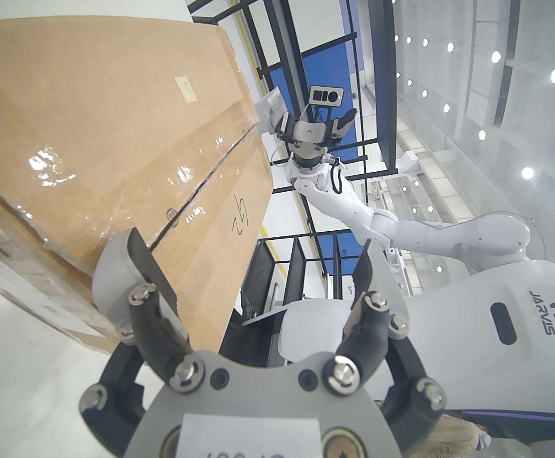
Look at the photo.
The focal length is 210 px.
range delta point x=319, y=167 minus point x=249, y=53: -190.0 cm
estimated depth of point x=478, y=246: 44.1 cm
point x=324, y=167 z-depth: 44.1 cm
